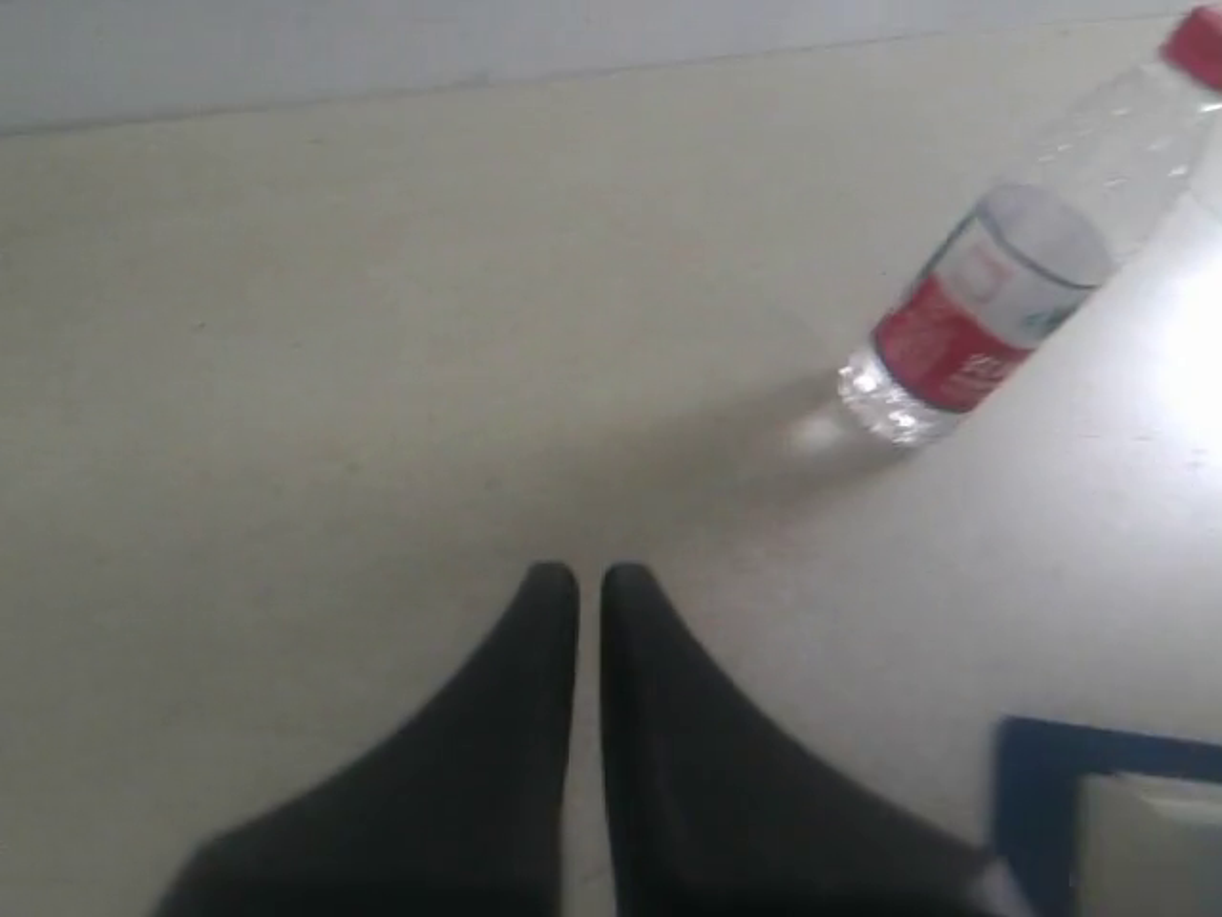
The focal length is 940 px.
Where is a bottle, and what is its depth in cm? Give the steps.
Pixel: (1054, 228)
Endpoints: (1003, 177), (1105, 280)
Size in the image = sqrt((1105 - 1003)^2 + (280 - 177)^2) = 145 px
Actual size: about 6.0 cm
Distance = focal length * actual size / size in the image = 940 * 6.0 / 145 = 38.9 cm
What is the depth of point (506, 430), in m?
0.411
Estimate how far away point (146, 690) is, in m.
0.300
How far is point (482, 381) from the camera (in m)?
0.423
